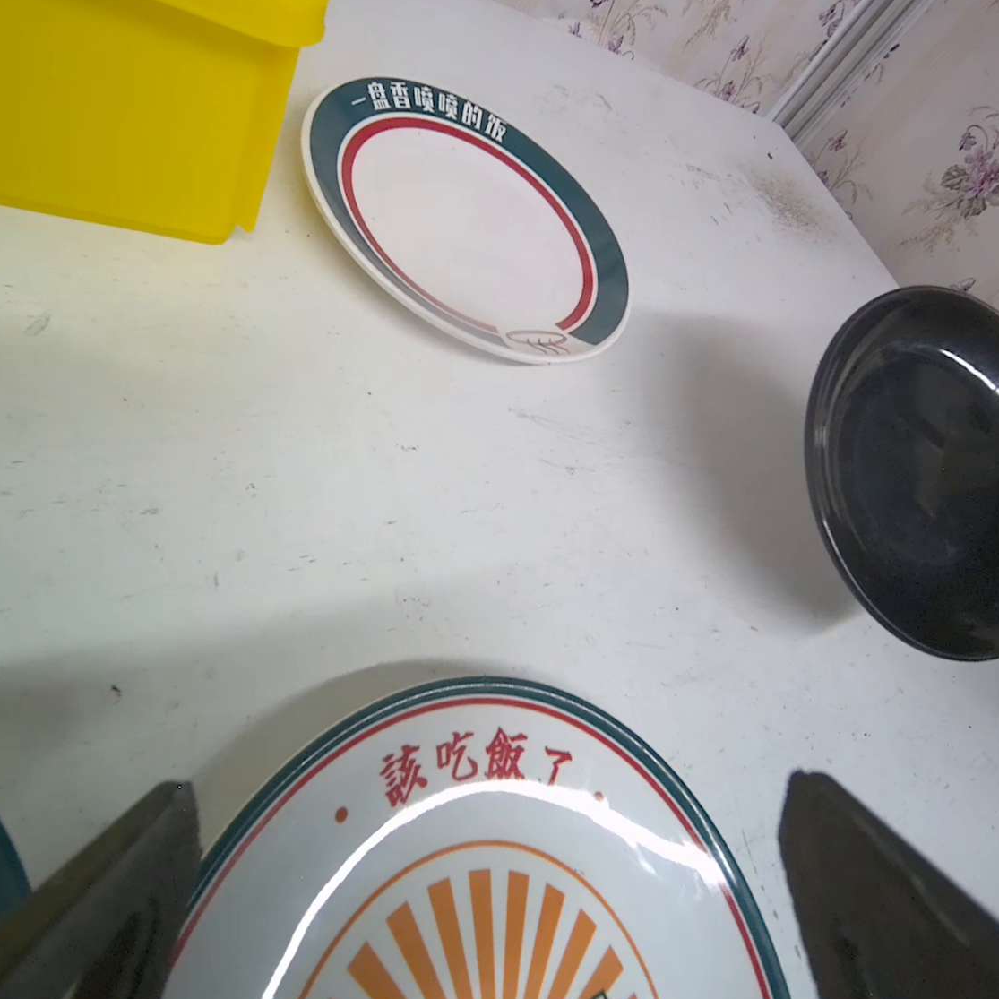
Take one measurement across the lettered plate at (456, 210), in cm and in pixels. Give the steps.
Physical span: about 17.6 cm
Edges: (320, 97), (610, 343)
Span in the image = sqrt((610 - 320)^2 + (343 - 97)^2) = 380 px
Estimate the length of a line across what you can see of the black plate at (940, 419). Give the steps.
Physical span: about 15.0 cm
Edges: (945, 288), (945, 656)
Span in the image = 656 - 288 = 368 px
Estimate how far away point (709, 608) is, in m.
0.27
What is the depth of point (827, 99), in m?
0.75
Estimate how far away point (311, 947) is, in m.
0.14
